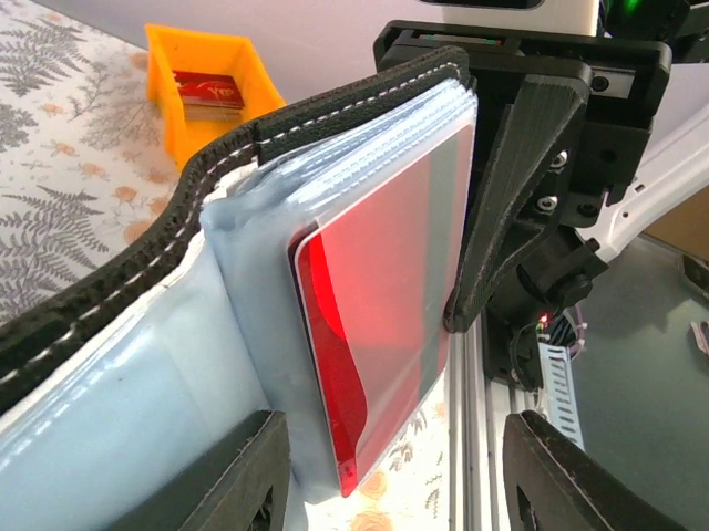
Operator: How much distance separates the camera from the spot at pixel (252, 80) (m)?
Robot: 0.582 metres.
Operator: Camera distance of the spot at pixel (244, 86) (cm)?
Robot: 60.0 centimetres.
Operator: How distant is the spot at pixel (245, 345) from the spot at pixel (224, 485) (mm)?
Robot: 29 millimetres.
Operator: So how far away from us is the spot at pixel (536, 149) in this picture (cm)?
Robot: 13.8 centimetres.
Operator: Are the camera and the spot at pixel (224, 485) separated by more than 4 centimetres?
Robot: Yes.
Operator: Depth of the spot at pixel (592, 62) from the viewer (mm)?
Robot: 152 millimetres.
